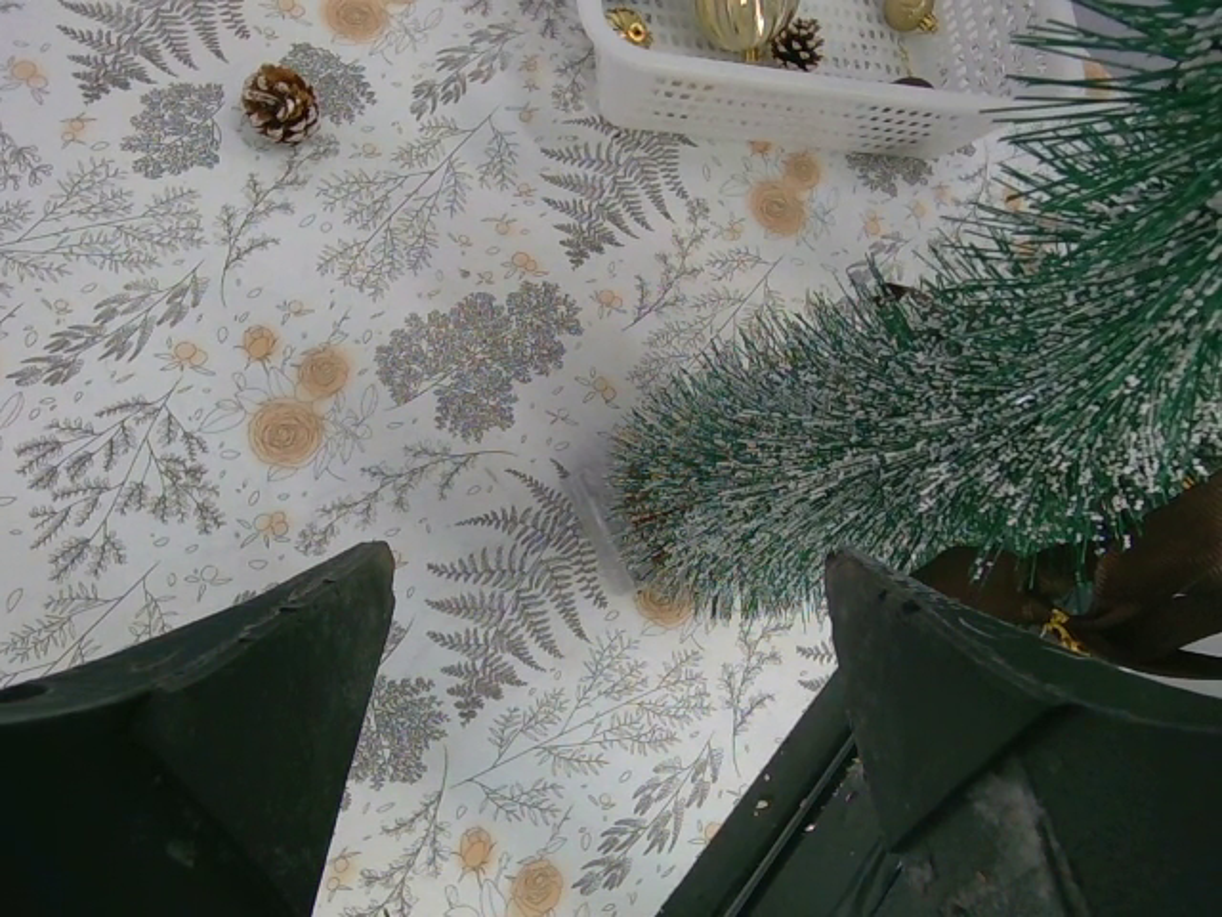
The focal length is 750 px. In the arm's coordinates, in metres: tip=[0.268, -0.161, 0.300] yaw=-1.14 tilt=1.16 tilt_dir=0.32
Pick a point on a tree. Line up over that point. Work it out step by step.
Tree: at (1016, 405)
Spot straight below the gripper: (484, 637)
Error right in the image ≈ 0.096 m
Error up in the image ≈ 0.038 m
Image right, in the arm's axes = (cos(yaw), sin(yaw)) = (cos(-1.14), sin(-1.14)) = (0.418, -0.909)
Image up, in the arm's axes = (-sin(yaw), cos(yaw)) = (0.909, 0.418)
Move = error right × image right + error up × image up = 0.096 × (0.418, -0.909) + 0.038 × (0.909, 0.418) = (0.075, -0.071) m
Goal = tip + move = (0.268, -0.161) + (0.075, -0.071) = (0.343, -0.232) m
Distance to move = √(0.075² + (-0.071)²) = 0.103 m
Lined up already (within 0.02 m)? 0.103 ≥ 0.02, so no
